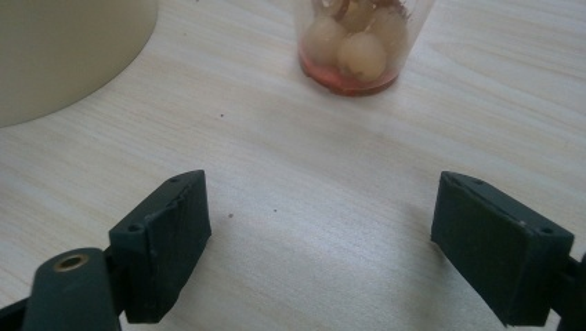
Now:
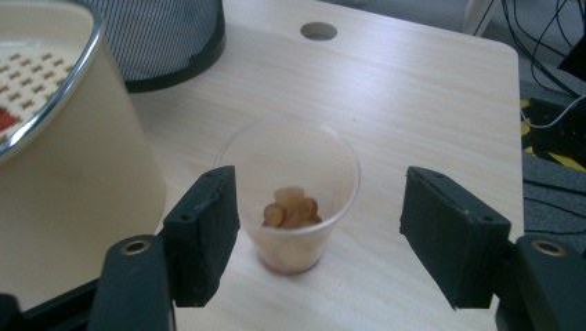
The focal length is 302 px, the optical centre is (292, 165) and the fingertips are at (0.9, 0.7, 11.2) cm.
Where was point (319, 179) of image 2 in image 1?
out of view
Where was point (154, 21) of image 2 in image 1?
out of view
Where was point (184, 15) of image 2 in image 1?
out of view
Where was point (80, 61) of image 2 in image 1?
out of view
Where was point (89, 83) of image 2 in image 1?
out of view
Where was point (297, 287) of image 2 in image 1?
[367, 113]
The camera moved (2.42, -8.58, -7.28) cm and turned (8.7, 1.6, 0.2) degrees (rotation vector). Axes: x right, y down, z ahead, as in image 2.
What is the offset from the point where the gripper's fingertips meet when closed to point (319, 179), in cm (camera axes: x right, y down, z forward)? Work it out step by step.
Match in image 1: out of view, so can't triangulate
Depth by eye ≈ 19.7 cm
Right of the camera = (x - centre x) * depth / focal length = (319 - 292) * 19.7 / 302 = 1.8 cm
Down from the camera = (y - centre y) * depth / focal length = (179 - 165) * 19.7 / 302 = 0.9 cm
From the fingertips = (right, down, depth) - fingertips = (1.8, 0.9, 19.7) - (0.9, 0.7, 11.2) = (0.9, 0.2, 8.5) cm
If I closed now, would that point be between the fingertips? no
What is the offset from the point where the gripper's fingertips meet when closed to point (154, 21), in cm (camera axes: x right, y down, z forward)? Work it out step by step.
Match in image 1: out of view, so can't triangulate
Depth by eye ≈ 26.4 cm
Right of the camera ≈ -12.2 cm
Down from the camera ≈ -12.8 cm
From the fingertips = (right, down, depth) - fingertips = (-12.2, -12.8, 26.4) - (0.9, 0.7, 11.2) = (-13.1, -13.5, 15.2) cm
If I closed now, would that point be between the fingertips? no
